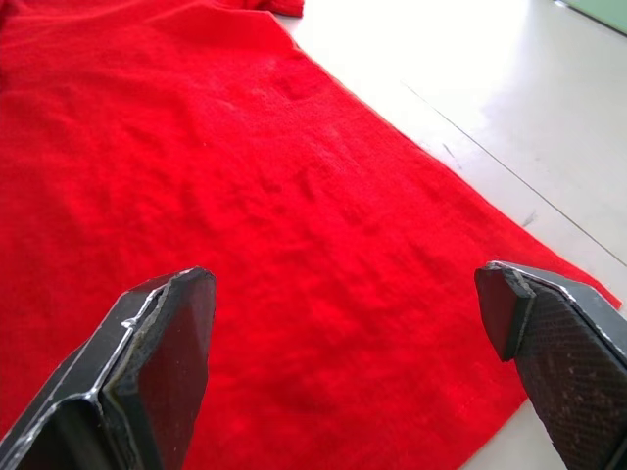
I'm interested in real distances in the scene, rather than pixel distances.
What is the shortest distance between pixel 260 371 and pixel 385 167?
116mm

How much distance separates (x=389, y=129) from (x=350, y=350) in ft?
0.418

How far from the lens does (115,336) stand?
62 millimetres

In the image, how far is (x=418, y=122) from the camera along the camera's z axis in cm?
21.7

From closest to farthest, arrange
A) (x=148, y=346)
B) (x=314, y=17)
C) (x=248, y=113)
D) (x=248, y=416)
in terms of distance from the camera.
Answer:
(x=148, y=346) → (x=248, y=416) → (x=248, y=113) → (x=314, y=17)

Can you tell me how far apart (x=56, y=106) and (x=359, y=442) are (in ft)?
0.725

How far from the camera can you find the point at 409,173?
191 millimetres

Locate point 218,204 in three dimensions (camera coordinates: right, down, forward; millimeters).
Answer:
(-42, -13, 171)

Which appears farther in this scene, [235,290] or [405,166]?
[405,166]

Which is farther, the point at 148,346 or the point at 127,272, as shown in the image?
the point at 127,272

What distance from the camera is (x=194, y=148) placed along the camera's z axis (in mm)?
192

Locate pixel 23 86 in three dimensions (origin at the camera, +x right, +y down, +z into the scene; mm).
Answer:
(-164, -82, 213)

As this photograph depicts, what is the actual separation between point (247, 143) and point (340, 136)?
50 millimetres

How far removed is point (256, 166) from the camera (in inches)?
7.38

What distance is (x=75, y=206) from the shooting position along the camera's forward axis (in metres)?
0.163

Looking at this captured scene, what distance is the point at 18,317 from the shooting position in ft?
0.439

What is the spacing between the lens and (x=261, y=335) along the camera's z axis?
137 millimetres

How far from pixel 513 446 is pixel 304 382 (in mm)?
69

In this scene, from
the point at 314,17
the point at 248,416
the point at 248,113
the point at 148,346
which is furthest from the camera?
the point at 314,17

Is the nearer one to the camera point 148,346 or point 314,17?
point 148,346

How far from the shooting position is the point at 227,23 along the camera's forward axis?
0.256 m

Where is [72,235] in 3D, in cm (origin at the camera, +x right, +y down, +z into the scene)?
(-9.9, 0.1, 15.5)

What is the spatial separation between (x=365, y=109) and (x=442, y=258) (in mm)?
106
